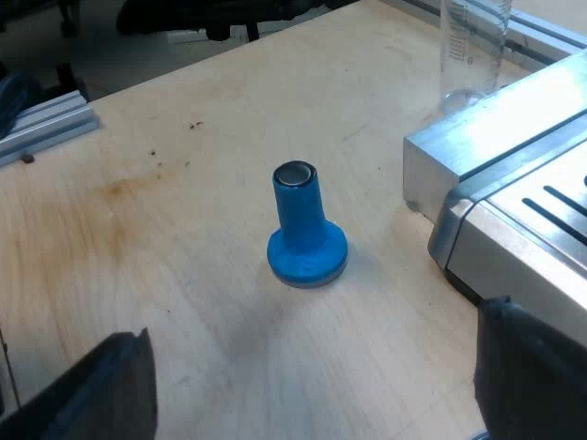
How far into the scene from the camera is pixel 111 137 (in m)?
0.495

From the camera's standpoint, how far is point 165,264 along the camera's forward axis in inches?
14.88

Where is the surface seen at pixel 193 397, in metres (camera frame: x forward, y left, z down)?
(0.305, 0.053, 0.094)

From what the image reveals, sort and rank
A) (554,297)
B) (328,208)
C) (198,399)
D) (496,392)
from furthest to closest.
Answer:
(328,208) > (198,399) > (554,297) > (496,392)

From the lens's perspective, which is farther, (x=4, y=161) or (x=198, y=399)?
(x=4, y=161)

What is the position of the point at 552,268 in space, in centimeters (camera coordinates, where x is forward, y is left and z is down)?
(26.7, -12.1, 2.3)

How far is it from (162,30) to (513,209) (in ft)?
3.591

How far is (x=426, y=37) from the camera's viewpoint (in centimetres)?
55.3

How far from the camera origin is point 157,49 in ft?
6.721

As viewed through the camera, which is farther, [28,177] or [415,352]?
[28,177]

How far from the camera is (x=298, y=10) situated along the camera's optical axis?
3.978 feet

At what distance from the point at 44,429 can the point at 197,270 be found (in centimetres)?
30.0

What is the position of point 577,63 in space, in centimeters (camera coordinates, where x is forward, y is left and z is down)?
(39.6, -19.5, -10.8)

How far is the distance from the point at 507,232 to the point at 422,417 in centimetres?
10.1

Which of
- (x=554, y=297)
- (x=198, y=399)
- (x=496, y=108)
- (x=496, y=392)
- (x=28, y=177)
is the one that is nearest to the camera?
(x=496, y=392)

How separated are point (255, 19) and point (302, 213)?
39.77 inches

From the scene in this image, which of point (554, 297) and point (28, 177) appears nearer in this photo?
point (554, 297)

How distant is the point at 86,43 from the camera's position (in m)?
2.150

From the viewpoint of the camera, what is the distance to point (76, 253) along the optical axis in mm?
396

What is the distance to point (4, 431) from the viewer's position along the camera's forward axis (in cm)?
7.2

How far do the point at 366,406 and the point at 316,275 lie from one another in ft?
0.274

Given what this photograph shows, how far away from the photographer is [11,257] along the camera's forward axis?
40.0 centimetres

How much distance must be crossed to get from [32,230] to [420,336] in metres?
0.283
